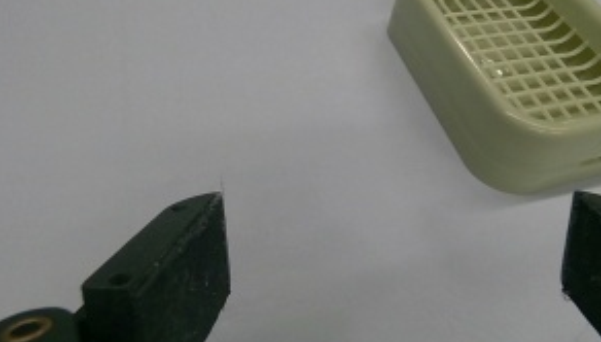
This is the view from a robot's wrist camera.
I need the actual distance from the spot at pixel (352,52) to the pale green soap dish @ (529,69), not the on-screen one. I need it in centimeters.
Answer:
They're about 8.2 centimeters apart.
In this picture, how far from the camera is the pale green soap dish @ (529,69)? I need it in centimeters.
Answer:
Estimated at 18.9 centimeters.
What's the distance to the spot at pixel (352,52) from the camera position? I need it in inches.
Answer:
Close to 8.7 inches.
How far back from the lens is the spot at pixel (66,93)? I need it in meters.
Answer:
Maybe 0.199 meters.
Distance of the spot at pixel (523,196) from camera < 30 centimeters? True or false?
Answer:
true
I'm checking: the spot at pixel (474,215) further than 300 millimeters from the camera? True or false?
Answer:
false
